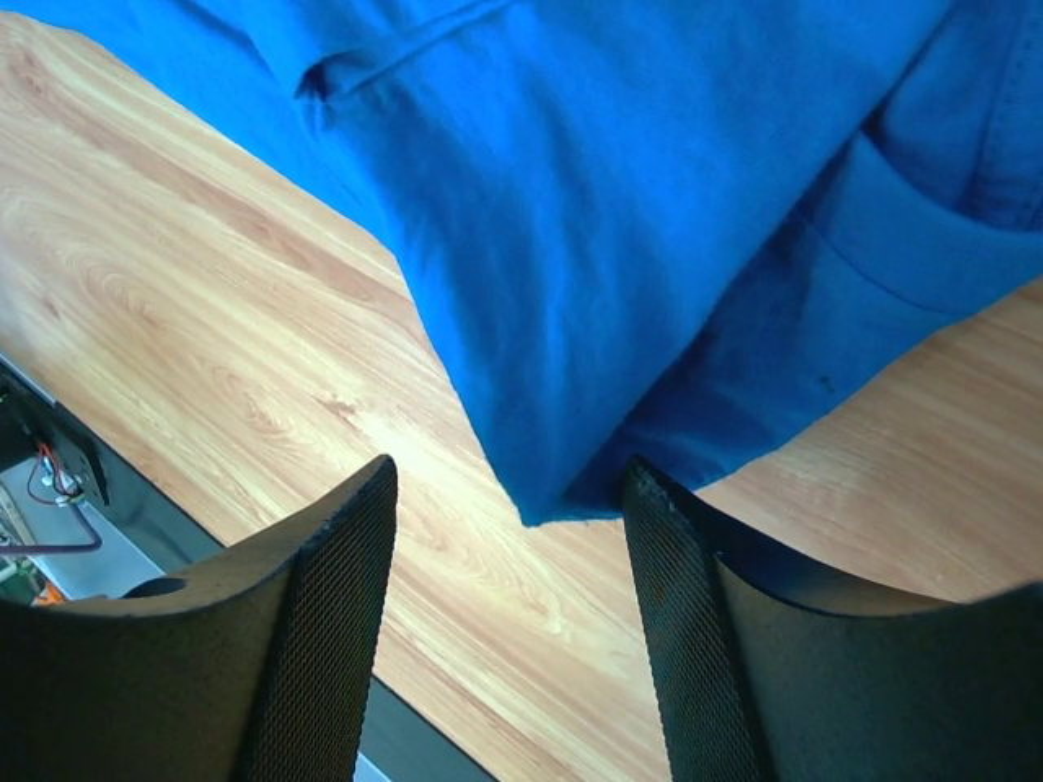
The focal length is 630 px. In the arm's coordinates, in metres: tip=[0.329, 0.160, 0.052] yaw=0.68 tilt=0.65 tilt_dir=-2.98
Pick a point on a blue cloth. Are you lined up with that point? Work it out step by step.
Blue cloth: pixel (672, 220)
Spot straight below the gripper: (509, 474)
Offset right in the picture ≈ 0.023 m
Offset up in the picture ≈ 0.059 m
Picture right, in the arm's axes = (cos(yaw), sin(yaw)) = (cos(0.68), sin(0.68)) = (0.778, 0.629)
Picture up, in the arm's axes = (-sin(yaw), cos(yaw)) = (-0.629, 0.778)
Move = offset right * picture right + offset up * picture up = 0.023 * (0.778, 0.629) + 0.059 * (-0.629, 0.778) = (-0.019, 0.060) m
Target = tip + move = (0.329, 0.160) + (-0.019, 0.060) = (0.310, 0.220) m
Distance to move = sqrt((-0.019)^2 + 0.060^2) = 0.063 m
Lined up (within 0.02 m)? 0.063 >= 0.02, so no
